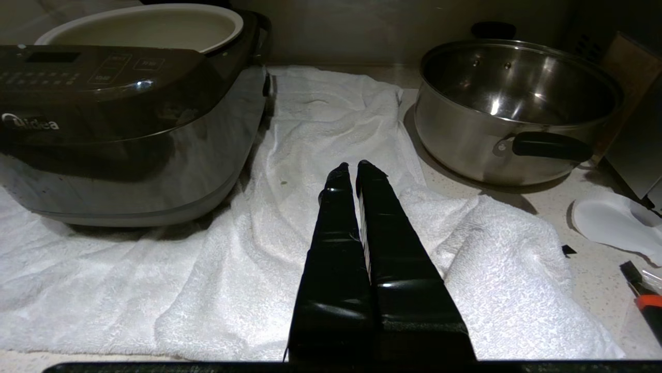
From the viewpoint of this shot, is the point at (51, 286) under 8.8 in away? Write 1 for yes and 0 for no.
0
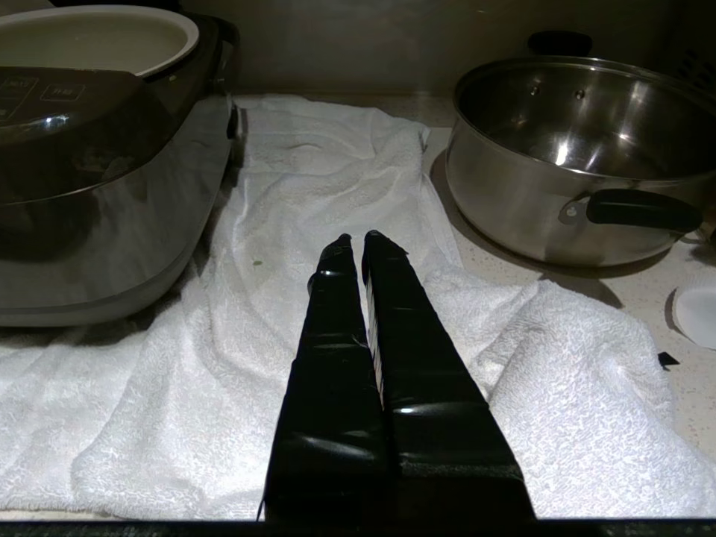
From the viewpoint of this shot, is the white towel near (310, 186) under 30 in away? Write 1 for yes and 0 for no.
1
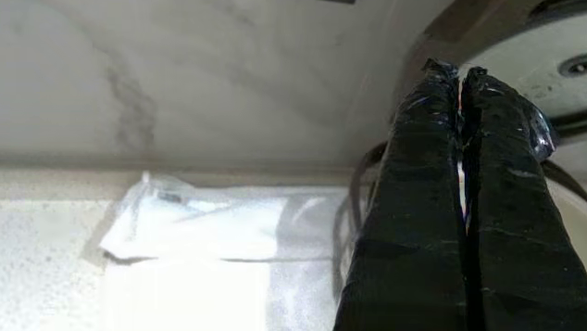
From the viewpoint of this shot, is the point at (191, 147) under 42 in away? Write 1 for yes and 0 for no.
1
